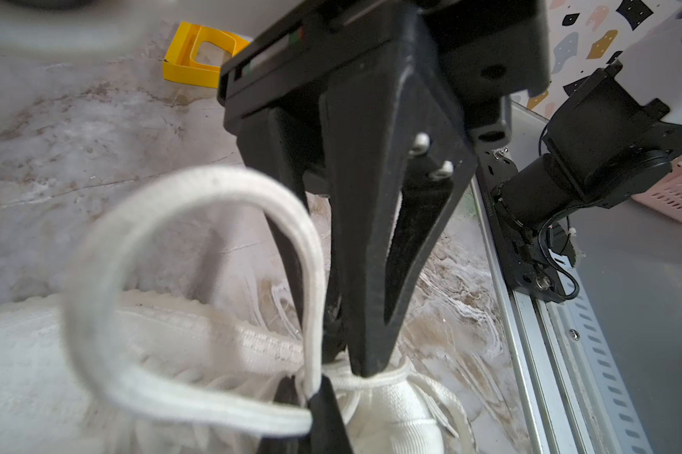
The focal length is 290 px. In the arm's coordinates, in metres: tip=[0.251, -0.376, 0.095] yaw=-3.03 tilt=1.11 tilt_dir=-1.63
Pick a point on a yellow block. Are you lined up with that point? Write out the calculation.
Yellow block: at (183, 71)
Going straight down, the gripper lands at: (257, 414)
Offset right in the image ~ -0.093 m
Offset up in the image ~ 0.242 m
Image right, in the arm's axes = (cos(yaw), sin(yaw)) = (cos(-3.03), sin(-3.03)) = (-0.994, -0.111)
Image up, in the arm's axes = (-sin(yaw), cos(yaw)) = (0.111, -0.994)
Move = offset right * image right + offset up * image up = -0.093 * (-0.994, -0.111) + 0.242 * (0.111, -0.994) = (0.119, -0.230) m
Goal = tip + move = (0.251, -0.376) + (0.119, -0.230) = (0.370, -0.606) m
Distance to move = sqrt(0.119**2 + (-0.230)**2) = 0.259 m
Lined up (within 0.02 m)? 0.259 >= 0.02, so no
